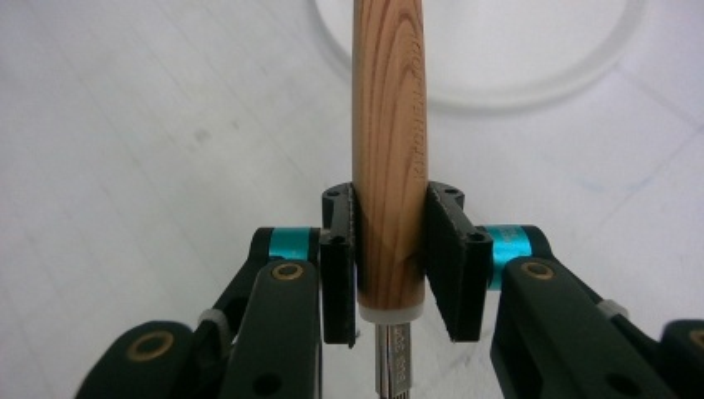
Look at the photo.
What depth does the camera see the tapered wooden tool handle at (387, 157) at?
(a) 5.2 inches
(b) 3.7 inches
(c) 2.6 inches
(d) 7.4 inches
(b)
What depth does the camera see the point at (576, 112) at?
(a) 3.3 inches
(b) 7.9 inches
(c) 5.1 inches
(b)
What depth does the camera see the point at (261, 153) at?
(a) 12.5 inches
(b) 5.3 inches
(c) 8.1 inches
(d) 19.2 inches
(c)
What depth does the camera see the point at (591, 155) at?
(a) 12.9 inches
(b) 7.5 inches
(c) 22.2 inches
(b)
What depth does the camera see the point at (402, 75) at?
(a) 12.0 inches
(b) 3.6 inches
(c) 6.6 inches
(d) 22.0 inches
(b)
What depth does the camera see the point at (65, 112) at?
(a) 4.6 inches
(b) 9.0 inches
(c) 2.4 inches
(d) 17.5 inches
(b)
